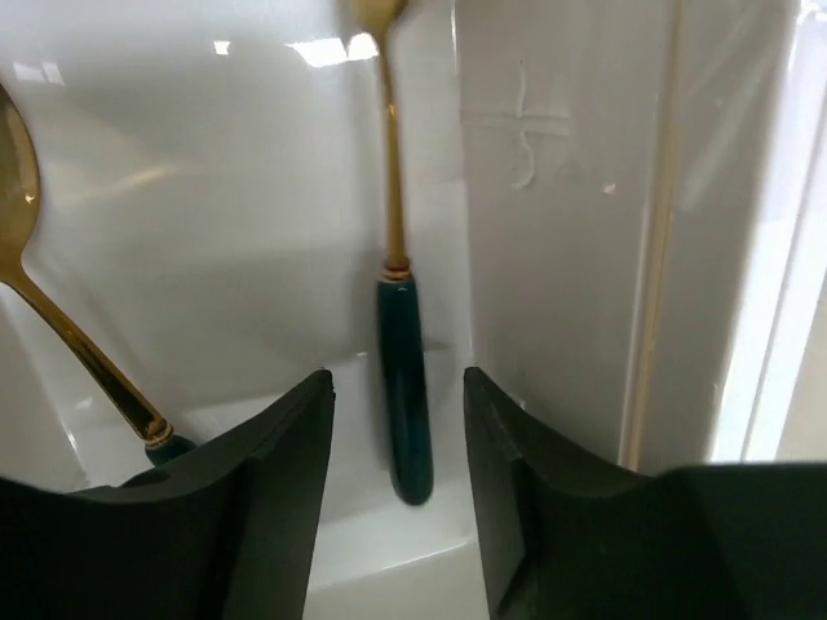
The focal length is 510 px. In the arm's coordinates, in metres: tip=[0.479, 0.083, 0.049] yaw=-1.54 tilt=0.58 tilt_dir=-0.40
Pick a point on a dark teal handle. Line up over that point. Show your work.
Dark teal handle: at (402, 389)
Where the gripper would land: (395, 374)
Error right in the image ≈ 0.002 m
Error up in the image ≈ -0.005 m
Image right, in the arm's axes = (cos(yaw), sin(yaw)) = (cos(-1.54), sin(-1.54)) = (0.031, -1.000)
Image up, in the arm's axes = (-sin(yaw), cos(yaw)) = (1.000, 0.031)
Move = error right * image right + error up * image up = 0.002 * (0.031, -1.000) + (-0.005) * (1.000, 0.031) = (-0.005, -0.002) m
New position = tip + move = (0.479, 0.083) + (-0.005, -0.002) = (0.474, 0.081) m
Length of the move = sqrt((-0.005)^2 + (-0.002)^2) = 0.005 m
Lined up before moving (within 0.02 m)? 0.005 < 0.02, so yes
